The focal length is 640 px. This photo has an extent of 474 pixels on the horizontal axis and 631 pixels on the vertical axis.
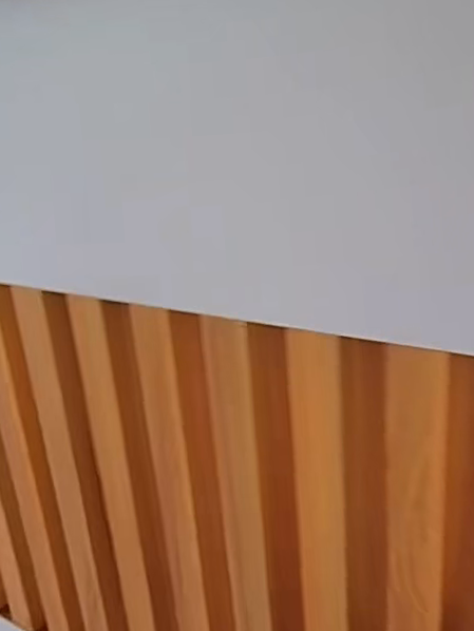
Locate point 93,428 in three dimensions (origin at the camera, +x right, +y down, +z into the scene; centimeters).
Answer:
(-12.7, 9.9, 56.5)

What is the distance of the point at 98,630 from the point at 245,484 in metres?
0.327

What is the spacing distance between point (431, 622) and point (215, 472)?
7.04 inches

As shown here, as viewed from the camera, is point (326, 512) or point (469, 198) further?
point (469, 198)

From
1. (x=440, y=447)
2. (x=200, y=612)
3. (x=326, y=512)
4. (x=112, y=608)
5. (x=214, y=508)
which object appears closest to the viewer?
(x=440, y=447)

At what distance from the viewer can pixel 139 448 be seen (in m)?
0.535

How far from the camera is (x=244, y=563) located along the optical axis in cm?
52.7

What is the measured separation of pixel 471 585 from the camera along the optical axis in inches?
17.31

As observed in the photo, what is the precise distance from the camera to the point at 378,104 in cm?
69.0

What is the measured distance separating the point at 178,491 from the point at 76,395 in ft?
0.401

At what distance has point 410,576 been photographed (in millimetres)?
442

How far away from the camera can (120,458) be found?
55.9 centimetres

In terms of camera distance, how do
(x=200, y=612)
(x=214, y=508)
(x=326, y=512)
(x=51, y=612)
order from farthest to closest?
(x=51, y=612) > (x=200, y=612) > (x=214, y=508) > (x=326, y=512)

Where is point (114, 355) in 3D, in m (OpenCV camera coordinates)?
(-0.099, 0.031, 0.512)

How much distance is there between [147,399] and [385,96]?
414 mm

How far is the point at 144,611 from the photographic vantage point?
0.635 meters

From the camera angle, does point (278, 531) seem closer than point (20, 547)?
Yes

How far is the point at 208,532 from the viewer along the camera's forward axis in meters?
0.534

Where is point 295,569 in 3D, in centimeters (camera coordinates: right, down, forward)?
(4.3, 19.1, 49.6)

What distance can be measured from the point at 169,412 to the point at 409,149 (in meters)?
0.406

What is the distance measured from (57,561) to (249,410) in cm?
35.3

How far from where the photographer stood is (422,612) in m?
0.446

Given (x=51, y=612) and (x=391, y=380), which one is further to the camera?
(x=51, y=612)
